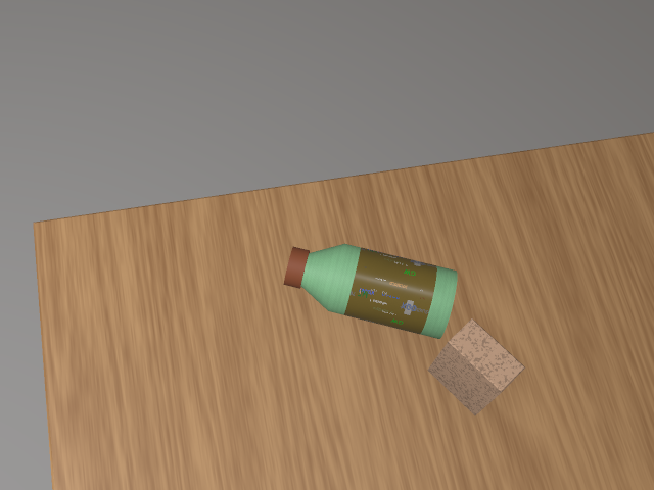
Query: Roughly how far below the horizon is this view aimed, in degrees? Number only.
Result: 65
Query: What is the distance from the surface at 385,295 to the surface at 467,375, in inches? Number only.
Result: 3
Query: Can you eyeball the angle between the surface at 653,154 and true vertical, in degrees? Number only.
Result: 90
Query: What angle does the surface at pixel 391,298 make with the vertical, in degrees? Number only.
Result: 55
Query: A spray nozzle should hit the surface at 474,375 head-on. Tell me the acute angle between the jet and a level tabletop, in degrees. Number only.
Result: 1
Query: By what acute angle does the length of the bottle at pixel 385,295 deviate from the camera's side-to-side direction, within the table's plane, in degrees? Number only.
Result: 13
